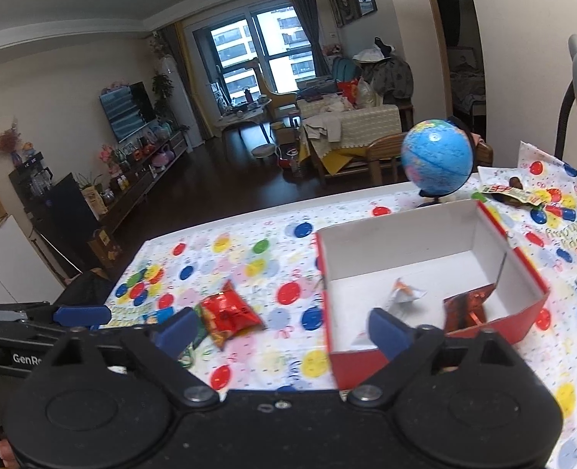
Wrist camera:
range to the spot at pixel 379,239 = 436 mm
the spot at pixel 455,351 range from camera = 74 mm
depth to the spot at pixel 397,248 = 445 mm
